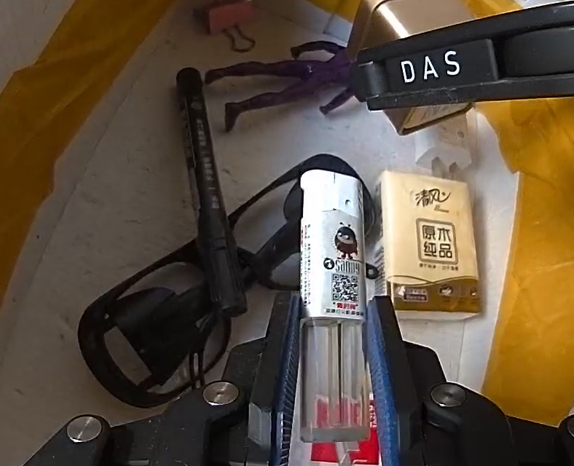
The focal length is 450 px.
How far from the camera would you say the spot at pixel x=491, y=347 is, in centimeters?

20.7 cm.

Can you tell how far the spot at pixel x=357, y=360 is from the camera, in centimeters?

12.5 cm.

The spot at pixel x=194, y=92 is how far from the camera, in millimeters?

216 mm.

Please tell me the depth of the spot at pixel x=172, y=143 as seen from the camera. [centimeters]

21.9 cm.

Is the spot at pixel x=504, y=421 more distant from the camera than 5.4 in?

No.

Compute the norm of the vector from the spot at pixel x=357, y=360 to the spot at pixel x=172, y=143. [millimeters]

147 mm.

